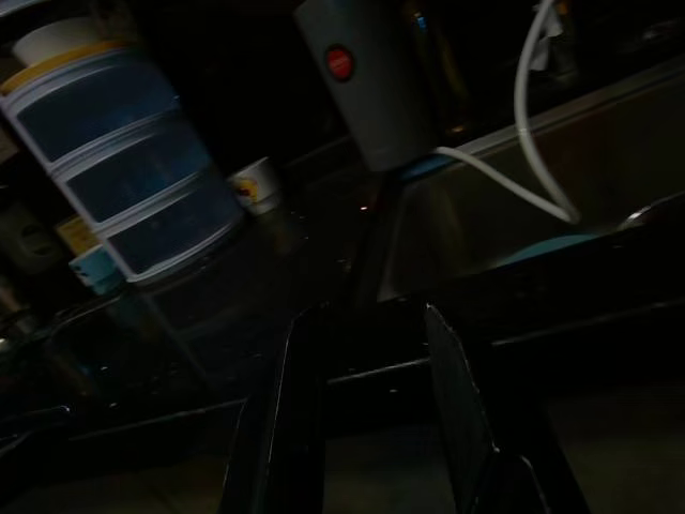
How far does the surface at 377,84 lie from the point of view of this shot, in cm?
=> Roughly 58.2 cm.
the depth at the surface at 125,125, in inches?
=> Roughly 25.9 in.
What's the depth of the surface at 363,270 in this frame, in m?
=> Roughly 0.388 m.
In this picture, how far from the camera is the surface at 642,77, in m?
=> Roughly 0.552 m.
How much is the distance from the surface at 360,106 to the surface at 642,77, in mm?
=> Roughly 367 mm.
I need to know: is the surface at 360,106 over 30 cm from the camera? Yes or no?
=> Yes.
